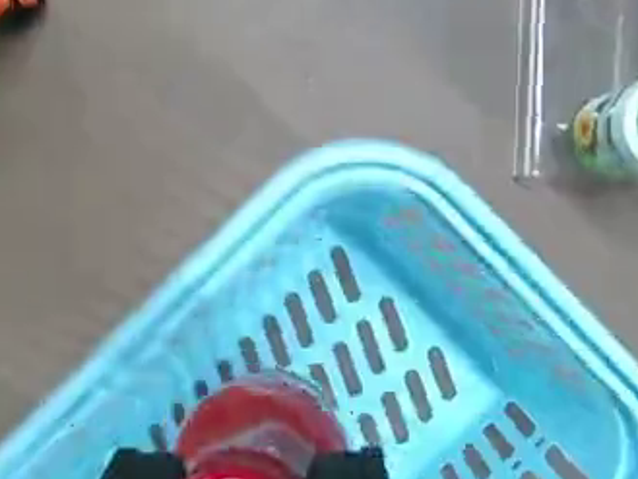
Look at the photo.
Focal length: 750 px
which is nearer, the point at <592, 324> or the point at <538, 12> point at <592, 324>
Looking at this photo, would you say the point at <481, 216> is nearer to the camera than the point at <206, 136>? (yes/no) yes
For this image, determine the depth of the point at <125, 35>. In millimetres, please. Number only. 501
distance camera the point at <130, 130>
In millimetres, please. Number only. 505
I'd like the distance from the camera to the point at <59, 253>. In millimetres, please. Number only. 510
dist the point at <130, 130> to the point at <59, 253> in millimetres? Number only. 97
